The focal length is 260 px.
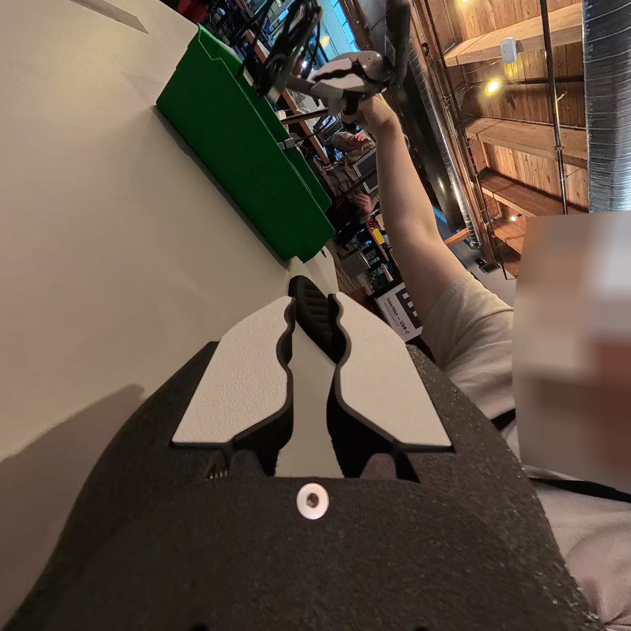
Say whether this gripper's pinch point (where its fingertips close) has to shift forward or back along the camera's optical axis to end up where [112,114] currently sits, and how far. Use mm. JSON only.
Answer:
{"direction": "forward", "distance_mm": 112}

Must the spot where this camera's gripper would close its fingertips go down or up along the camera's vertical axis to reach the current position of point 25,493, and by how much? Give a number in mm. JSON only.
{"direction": "down", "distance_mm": 77}

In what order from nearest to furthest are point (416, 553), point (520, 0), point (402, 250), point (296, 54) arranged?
point (416, 553) < point (296, 54) < point (402, 250) < point (520, 0)

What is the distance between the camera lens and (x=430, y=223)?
1.708 feet

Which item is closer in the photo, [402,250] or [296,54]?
[296,54]

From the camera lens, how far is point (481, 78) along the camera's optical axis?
172.02 inches

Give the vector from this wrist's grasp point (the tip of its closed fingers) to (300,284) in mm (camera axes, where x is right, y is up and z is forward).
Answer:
(-23, 41, 276)

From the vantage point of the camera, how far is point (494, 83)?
13.418 ft

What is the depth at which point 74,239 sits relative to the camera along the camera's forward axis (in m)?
0.17

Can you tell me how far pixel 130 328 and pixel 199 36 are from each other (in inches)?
14.13

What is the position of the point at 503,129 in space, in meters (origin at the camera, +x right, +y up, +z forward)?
(3.037, 2.995, 4.274)

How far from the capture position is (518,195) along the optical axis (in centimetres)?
489.9

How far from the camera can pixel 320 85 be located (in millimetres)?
442

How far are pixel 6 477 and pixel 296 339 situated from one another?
270mm

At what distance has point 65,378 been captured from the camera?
0.422 ft

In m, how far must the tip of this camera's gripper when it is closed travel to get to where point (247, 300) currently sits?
0.17

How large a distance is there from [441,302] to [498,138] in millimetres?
5409

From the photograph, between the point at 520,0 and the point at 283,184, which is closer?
the point at 283,184

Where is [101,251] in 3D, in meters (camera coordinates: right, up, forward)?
(-0.143, 0.043, 0.177)

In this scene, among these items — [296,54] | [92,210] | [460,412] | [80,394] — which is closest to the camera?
[460,412]

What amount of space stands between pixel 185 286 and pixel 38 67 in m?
0.20

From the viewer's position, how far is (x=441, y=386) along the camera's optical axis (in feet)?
0.26

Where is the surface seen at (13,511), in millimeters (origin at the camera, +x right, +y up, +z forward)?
(-110, -72, 97)

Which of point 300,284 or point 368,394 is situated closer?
point 368,394

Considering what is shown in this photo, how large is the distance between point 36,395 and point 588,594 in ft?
1.46

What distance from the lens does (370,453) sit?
0.07m

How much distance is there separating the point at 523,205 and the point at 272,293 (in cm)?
603.2
